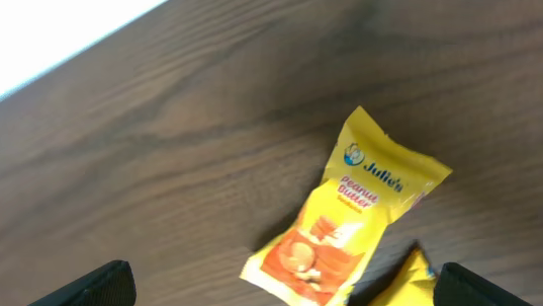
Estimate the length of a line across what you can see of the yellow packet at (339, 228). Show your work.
Actual size ≈ 11.7 cm
Edges: (287, 303), (399, 145)
Size in pixels = √((399 - 287)² + (303 - 145)²) = 194 px
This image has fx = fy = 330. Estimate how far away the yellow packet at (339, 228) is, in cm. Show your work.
Distance from the camera = focal length · actual size / size in pixels = 330 · 11.7 / 194 = 19.9 cm
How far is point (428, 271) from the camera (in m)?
0.188
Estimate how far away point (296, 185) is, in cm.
22.6
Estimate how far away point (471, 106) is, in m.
0.197
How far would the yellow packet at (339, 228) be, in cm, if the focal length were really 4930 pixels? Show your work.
Distance from the camera = focal length · actual size / size in pixels = 4930 · 11.7 / 194 = 297.3 cm
